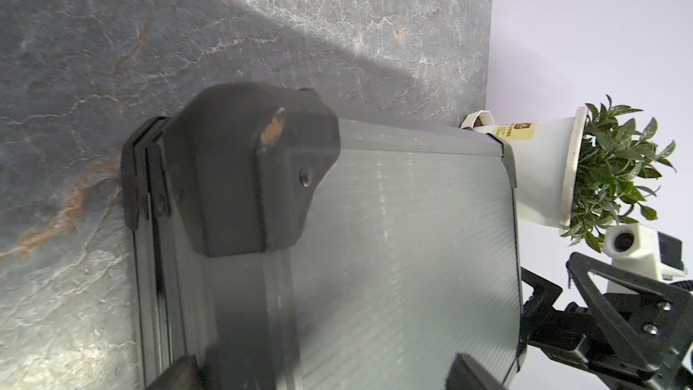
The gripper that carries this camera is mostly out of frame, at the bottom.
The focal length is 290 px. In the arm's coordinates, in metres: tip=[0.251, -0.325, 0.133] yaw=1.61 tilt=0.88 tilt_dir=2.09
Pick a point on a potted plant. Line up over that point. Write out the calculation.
Potted plant: at (611, 170)
Spot straight below the gripper: (309, 367)
Gap right in the picture ≈ 0.409 m
Gap up in the picture ≈ 0.060 m
Picture right, in the arm's axes = (cos(yaw), sin(yaw)) = (cos(1.61), sin(1.61)) = (-0.039, 0.999)
Picture up, in the arm's axes = (-sin(yaw), cos(yaw)) = (-0.999, -0.039)
Move = gap right · picture right + gap up · picture up = 0.409 · (-0.039, 0.999) + 0.060 · (-0.999, -0.039) = (-0.076, 0.406) m
Target = tip + move = (0.251, -0.325) + (-0.076, 0.406) = (0.175, 0.081) m
Length of the move = √((-0.076)² + 0.406²) = 0.413 m
Lined up before the move (within 0.02 m)? 0.413 ≥ 0.02, so no
